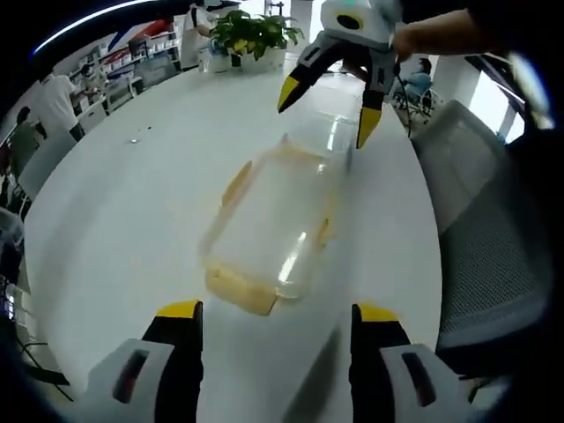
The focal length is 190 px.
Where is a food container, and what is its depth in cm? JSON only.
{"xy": [267, 237], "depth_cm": 18.2}
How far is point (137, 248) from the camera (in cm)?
16.7
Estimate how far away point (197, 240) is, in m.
0.177
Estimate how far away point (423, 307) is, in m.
0.138
